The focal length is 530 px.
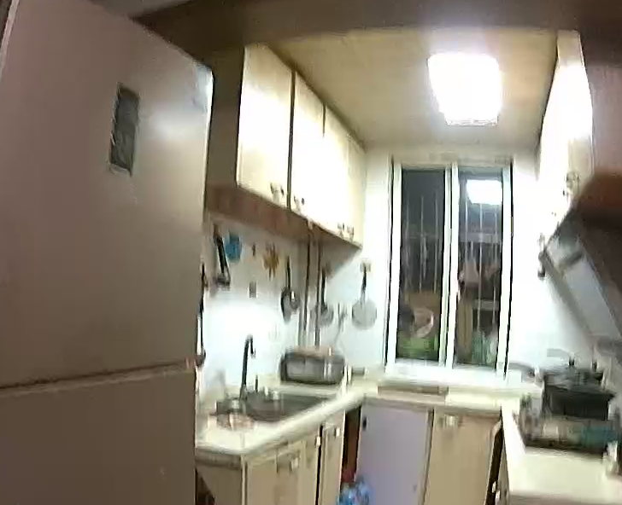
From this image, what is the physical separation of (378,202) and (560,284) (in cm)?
124.6

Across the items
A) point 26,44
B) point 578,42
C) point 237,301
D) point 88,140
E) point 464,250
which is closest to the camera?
point 26,44

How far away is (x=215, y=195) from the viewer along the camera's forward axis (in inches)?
78.94

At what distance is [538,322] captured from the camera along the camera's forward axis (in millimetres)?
2975

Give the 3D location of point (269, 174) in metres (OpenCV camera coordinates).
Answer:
(-0.157, -0.311, 2.057)

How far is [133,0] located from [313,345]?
7.915ft

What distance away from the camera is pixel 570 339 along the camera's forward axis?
2.83m

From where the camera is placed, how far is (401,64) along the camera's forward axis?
2.24m

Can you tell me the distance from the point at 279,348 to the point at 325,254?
0.72 meters

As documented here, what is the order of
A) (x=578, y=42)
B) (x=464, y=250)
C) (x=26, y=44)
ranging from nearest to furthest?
(x=26, y=44)
(x=578, y=42)
(x=464, y=250)

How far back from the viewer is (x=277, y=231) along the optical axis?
9.374ft

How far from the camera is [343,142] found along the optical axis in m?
2.93

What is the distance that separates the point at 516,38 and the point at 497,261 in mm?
1702

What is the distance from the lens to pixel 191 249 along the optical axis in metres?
1.13

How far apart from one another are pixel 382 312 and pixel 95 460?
261.5 centimetres

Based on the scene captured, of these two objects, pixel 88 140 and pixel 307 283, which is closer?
pixel 88 140

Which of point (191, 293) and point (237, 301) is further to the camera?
point (237, 301)

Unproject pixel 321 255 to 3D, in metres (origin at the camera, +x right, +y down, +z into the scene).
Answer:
(0.069, 0.019, 3.431)

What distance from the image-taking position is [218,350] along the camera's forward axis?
2390 mm

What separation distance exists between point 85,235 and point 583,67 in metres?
1.35

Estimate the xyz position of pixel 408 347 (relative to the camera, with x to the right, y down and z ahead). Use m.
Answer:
(0.638, 0.602, 3.345)

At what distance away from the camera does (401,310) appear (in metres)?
3.38

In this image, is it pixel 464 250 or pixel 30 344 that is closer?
pixel 30 344
